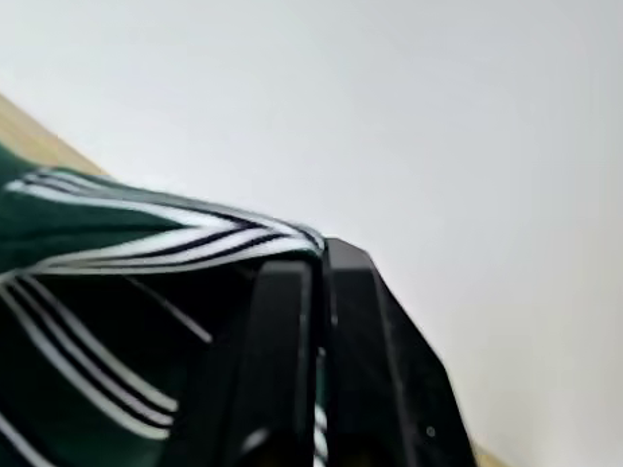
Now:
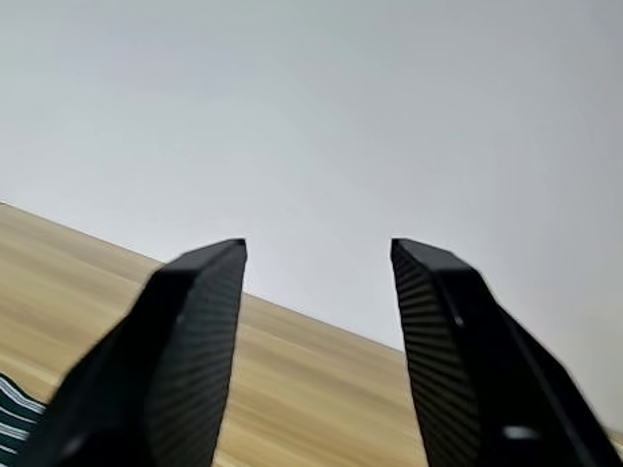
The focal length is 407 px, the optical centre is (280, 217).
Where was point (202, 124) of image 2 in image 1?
[165, 64]
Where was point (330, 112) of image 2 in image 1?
[327, 111]
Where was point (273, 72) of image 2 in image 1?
[277, 34]
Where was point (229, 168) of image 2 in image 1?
[182, 132]
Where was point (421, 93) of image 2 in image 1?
[438, 130]
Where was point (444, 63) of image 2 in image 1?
[476, 106]
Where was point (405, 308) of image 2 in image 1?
on the gripper
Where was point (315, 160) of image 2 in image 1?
[289, 161]
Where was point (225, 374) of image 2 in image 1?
on the gripper
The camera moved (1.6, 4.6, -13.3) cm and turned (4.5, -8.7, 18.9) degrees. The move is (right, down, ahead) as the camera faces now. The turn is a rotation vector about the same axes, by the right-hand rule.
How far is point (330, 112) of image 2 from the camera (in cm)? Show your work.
Same point in image 1: (327, 111)
Lens distortion: small
Without the rotation = (327, 111) rotated by (-4.5, 8.7, -18.9) degrees = (356, 122)
Disparity in x = 356 - 330 = 26 px
Pixels from centre = 356 - 280 = 76 px
Depth = (focal length · move right - pixels from centre · move ahead) / disparity = (407 · 1.6 - 76 · (-13.3)) / 26 = (651.2 - (-1010.8)) / 26 = 1662 / 26 = 63.9 cm
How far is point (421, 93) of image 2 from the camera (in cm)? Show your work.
Same point in image 1: (438, 130)
Lens distortion: small
Without the rotation = (438, 130) rotated by (-4.5, 8.7, -18.9) degrees = (475, 99)
Disparity in x = 475 - 421 = 54 px
Pixels from centre = 475 - 280 = 195 px
Depth = (focal length · move right - pixels from centre · move ahead) / disparity = (407 · 1.6 - 195 · (-13.3)) / 54 = (651.2 - (-2593.5)) / 54 = 3244.7 / 54 = 60.1 cm
